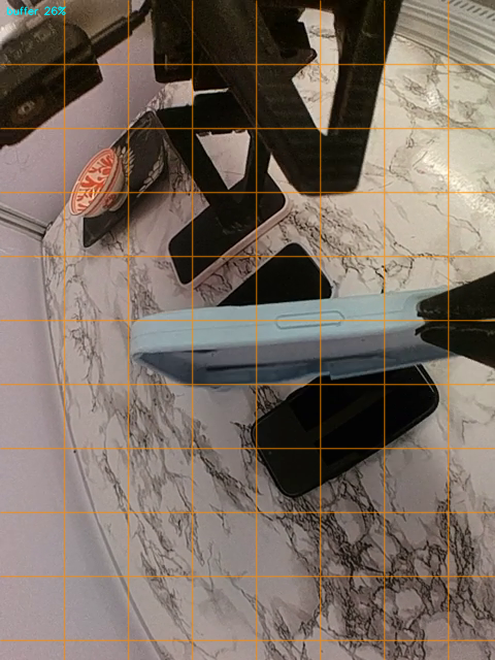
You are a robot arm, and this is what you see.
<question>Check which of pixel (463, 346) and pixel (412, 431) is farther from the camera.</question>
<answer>Pixel (412, 431).</answer>
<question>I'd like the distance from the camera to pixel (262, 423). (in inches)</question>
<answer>11.4 inches.</answer>
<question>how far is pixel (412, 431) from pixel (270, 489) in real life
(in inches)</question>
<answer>5.2 inches.</answer>
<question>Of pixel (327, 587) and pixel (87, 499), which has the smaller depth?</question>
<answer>Pixel (327, 587).</answer>
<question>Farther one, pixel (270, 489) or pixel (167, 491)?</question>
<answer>Pixel (167, 491).</answer>
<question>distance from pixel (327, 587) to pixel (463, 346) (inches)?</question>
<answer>10.9 inches.</answer>
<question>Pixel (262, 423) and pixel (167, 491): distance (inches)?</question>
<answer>6.0 inches.</answer>
